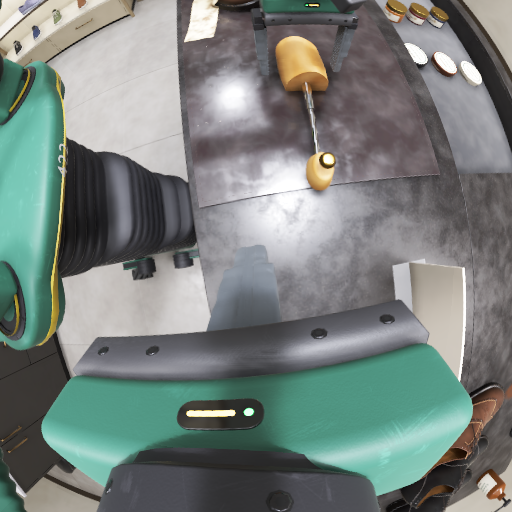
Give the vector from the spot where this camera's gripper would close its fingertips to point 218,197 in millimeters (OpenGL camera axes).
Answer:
(-53, 89, -171)

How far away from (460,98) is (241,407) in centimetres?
75.5

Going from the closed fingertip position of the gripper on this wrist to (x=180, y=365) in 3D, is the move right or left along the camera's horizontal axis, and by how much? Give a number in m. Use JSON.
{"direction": "left", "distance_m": 0.019}

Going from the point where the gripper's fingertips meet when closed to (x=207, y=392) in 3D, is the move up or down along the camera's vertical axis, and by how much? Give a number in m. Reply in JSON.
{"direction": "down", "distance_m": 0.028}

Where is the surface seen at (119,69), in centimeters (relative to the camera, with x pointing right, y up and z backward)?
(-103.3, 141.1, -133.8)

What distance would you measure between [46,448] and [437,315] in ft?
6.908

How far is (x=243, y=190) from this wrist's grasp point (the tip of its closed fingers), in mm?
195

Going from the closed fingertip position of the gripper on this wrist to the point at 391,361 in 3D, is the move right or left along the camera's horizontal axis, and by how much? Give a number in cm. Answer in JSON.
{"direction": "right", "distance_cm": 3.3}

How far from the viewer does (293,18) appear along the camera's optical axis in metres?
0.203

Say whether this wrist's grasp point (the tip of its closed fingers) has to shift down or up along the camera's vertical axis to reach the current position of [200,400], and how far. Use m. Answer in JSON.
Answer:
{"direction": "down", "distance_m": 0.029}

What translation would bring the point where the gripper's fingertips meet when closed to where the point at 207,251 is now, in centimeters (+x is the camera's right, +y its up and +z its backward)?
(-7.0, 1.0, -18.1)

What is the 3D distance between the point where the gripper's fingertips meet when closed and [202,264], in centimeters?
19.8

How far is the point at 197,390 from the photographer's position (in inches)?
2.08

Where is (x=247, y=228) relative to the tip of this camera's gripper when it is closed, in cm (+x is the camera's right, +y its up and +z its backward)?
(-1.0, 4.3, -17.6)

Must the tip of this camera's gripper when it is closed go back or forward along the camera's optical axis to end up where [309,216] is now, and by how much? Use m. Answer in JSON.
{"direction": "forward", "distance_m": 0.170}

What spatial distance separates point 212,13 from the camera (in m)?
0.346

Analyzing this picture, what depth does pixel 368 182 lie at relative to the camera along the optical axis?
0.348m

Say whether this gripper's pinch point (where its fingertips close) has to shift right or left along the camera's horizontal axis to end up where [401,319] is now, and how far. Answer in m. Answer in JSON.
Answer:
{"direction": "right", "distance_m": 0.044}

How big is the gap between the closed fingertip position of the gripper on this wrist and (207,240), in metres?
0.195

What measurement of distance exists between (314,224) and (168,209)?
54.7 centimetres
